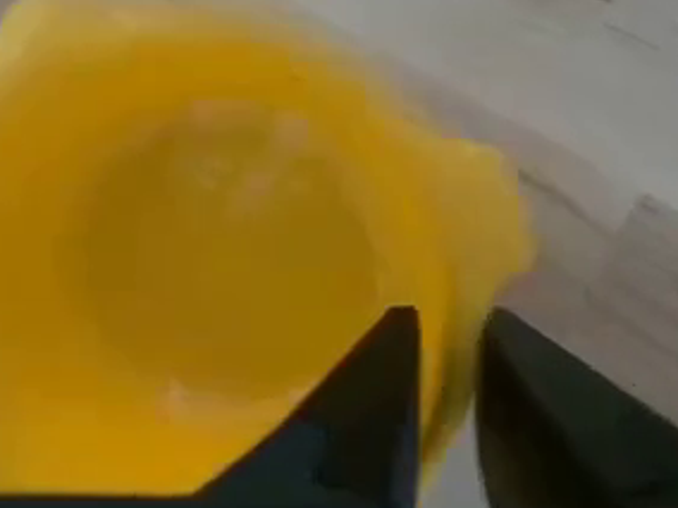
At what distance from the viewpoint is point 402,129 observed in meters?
0.144

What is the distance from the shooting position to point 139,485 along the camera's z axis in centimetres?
14.4

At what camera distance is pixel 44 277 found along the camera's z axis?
147 millimetres

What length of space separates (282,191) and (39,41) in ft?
0.175

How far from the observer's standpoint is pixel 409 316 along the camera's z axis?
102 millimetres

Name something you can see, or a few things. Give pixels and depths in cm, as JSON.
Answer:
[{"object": "yellow measuring cup", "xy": [163, 263], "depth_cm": 14.7}]

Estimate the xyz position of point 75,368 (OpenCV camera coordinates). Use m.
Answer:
(-0.049, 0.021, 0.148)

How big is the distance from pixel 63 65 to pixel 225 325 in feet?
0.186

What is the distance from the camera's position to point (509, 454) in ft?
0.281

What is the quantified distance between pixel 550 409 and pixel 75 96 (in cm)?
10.6

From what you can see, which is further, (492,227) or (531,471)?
(492,227)

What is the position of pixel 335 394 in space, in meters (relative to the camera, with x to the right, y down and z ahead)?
(0.000, 0.014, 0.078)

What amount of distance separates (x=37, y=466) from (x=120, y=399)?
18 mm

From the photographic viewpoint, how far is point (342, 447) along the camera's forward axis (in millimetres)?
67

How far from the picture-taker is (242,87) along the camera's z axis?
0.141 meters

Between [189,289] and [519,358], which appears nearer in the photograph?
[519,358]

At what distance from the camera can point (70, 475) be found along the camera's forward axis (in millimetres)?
143
